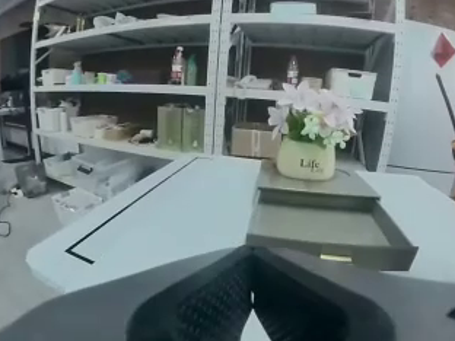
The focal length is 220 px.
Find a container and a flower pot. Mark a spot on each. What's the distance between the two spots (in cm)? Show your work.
Container: at (355, 85), depth ≈ 107.9 cm
Flower pot: at (301, 159), depth ≈ 43.3 cm
Offset across the image ≈ 58.3 cm
Depth offset = 107.9 - 43.3 = 64.6 cm
Straight-line distance = √(offset across the image² + depth offset²) = √(58.3² + 64.6²) = 87.0 cm
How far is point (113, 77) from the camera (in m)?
1.507
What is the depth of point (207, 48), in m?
1.822
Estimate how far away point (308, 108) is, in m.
0.389
